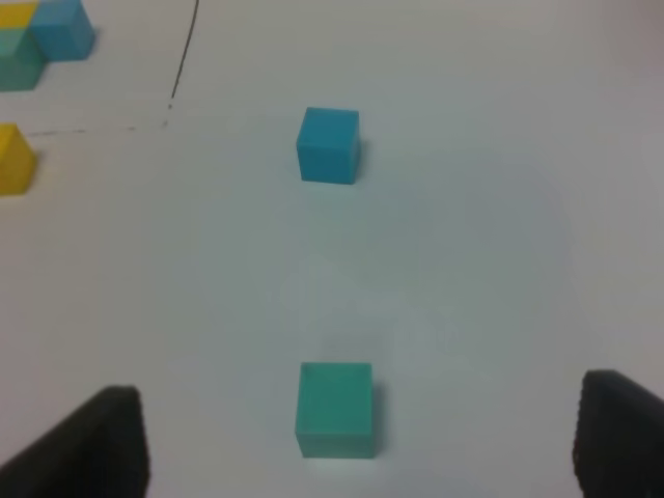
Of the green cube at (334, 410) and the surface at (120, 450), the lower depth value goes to the surface at (120, 450).
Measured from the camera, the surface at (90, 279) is 41 centimetres away.
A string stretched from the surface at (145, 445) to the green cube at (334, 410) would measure 20 centimetres.
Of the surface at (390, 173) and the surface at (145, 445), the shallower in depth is the surface at (145, 445).
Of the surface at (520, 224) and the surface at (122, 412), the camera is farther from the surface at (520, 224).
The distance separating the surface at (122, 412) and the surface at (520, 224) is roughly 36 centimetres.
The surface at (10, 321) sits 39 centimetres from the camera.
